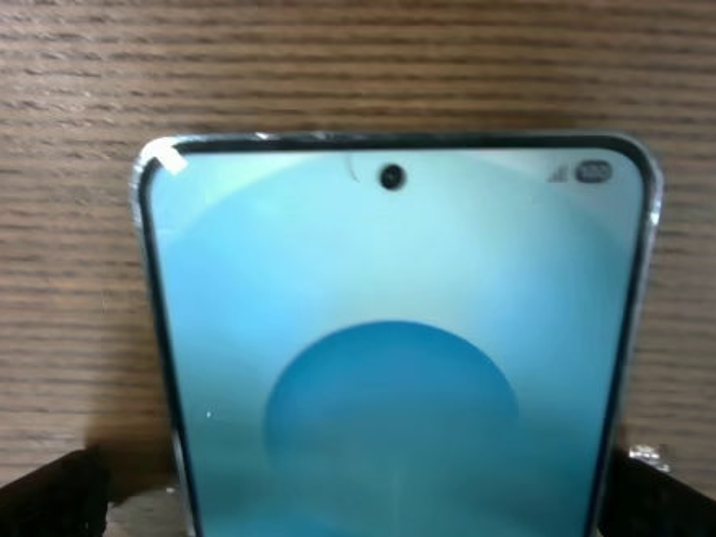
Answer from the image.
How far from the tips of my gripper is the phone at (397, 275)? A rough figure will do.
roughly 4 centimeters
